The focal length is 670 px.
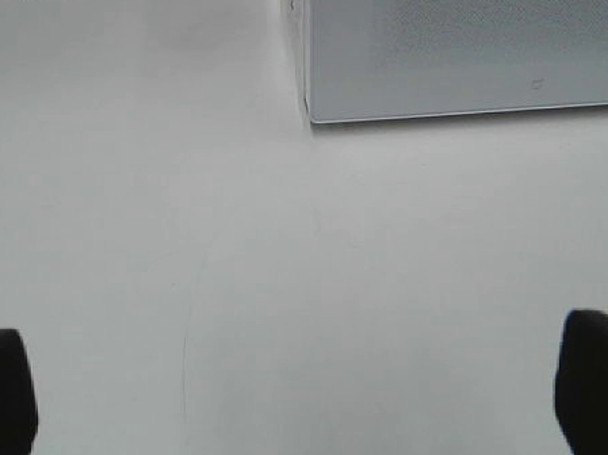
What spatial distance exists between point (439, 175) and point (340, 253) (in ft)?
0.361

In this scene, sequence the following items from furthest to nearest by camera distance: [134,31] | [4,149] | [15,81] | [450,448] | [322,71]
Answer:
[134,31] > [15,81] > [4,149] > [322,71] > [450,448]

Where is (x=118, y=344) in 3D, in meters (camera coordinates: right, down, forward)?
(-0.118, 0.075, 0.424)

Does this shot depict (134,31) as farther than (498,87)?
Yes

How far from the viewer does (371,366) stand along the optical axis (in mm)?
411

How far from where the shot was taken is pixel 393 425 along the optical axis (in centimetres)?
38.6

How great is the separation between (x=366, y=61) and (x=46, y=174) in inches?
10.39

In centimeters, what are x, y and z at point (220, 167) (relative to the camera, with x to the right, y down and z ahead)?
(-6.7, -4.8, 52.9)

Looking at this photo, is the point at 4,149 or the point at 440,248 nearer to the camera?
the point at 440,248

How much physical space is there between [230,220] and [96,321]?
12.0 cm

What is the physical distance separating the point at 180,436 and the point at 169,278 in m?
0.115

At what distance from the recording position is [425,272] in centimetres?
45.8

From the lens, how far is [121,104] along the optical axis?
23.00 inches

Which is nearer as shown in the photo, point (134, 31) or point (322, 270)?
point (322, 270)

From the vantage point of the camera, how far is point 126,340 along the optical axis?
426mm

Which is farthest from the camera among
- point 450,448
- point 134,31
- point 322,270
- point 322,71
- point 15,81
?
point 134,31

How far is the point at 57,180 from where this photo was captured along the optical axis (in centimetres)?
52.3

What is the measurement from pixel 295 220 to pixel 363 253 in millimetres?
58

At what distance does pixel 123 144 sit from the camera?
1.803ft

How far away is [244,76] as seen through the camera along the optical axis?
607 millimetres

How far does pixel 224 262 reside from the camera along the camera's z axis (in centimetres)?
46.7

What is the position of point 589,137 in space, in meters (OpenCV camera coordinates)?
(0.229, -0.072, 0.543)

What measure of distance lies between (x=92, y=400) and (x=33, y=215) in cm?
16.8
